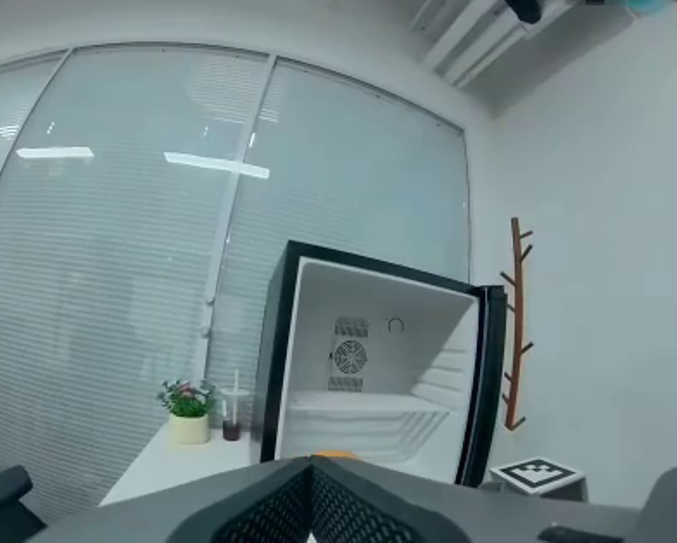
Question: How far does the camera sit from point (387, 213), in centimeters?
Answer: Depth: 107.2 cm.

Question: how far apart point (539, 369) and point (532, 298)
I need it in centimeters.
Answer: My estimate is 31.5 cm.

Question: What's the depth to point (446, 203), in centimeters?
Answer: Somewhere near 120.6 cm.

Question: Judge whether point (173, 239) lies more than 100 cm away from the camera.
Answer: no

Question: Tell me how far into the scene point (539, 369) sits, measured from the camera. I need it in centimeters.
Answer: 91.7 cm from the camera.

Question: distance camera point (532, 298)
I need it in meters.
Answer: Roughly 1.054 m.

